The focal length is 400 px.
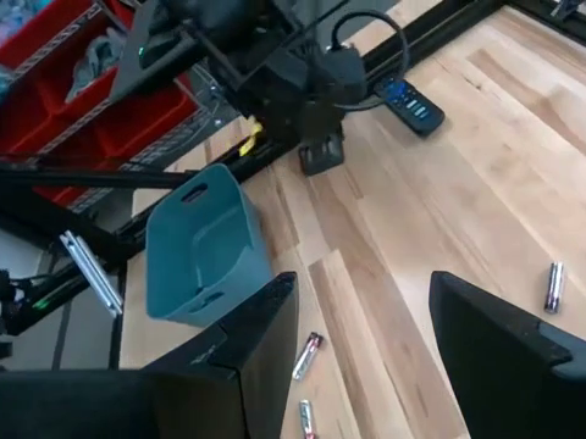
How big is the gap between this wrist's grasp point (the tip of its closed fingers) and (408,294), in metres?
0.304

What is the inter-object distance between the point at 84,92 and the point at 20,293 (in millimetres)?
1666

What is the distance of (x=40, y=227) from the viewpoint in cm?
63.5

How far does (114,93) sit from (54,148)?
1.540 meters

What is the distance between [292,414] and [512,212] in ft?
0.971

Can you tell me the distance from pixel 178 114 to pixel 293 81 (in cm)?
224.1

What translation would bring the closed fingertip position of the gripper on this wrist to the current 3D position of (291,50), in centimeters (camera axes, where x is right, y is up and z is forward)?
(-2.2, 17.4, 25.9)

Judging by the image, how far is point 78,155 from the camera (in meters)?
2.453

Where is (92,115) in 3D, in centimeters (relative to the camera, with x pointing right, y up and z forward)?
(-108.6, 56.8, 226.8)

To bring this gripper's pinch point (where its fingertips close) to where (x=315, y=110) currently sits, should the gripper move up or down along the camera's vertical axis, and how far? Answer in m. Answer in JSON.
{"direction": "up", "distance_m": 0.120}

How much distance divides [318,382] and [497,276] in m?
0.203

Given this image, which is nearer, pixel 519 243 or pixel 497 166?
pixel 519 243

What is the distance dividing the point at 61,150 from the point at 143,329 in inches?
86.18

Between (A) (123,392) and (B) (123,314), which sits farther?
(B) (123,314)

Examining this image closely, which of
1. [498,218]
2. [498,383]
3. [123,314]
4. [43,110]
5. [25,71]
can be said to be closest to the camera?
[498,383]

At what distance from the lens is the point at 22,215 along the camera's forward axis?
60.9 cm

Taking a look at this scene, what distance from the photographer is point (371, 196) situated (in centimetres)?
48.7

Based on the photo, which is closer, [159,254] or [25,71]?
[159,254]

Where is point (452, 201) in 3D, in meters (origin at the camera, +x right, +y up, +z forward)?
(0.174, 0.019, 0.418)

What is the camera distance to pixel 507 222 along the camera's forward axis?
371mm

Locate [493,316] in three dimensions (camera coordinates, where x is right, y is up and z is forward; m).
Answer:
(0.039, -0.019, 0.073)

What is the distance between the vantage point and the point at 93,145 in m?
2.438

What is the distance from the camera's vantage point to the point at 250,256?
451 mm

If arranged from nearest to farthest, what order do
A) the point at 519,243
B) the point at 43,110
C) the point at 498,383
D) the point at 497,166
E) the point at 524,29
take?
1. the point at 498,383
2. the point at 519,243
3. the point at 497,166
4. the point at 524,29
5. the point at 43,110

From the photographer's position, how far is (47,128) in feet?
7.415

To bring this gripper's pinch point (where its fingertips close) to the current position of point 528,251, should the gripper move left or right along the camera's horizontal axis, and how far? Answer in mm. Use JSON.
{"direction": "right", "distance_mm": 195}

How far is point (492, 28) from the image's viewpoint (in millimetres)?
525
